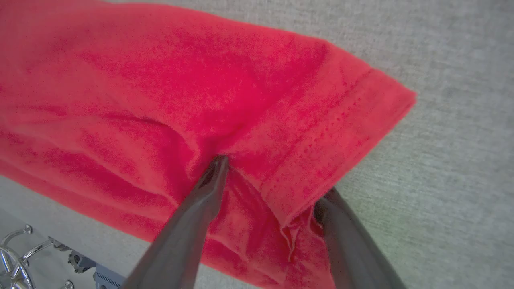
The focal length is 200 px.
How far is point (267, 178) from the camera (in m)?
0.091
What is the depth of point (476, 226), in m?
0.079
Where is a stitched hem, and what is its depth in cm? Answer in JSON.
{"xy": [341, 121], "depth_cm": 7.9}
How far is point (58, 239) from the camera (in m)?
0.174
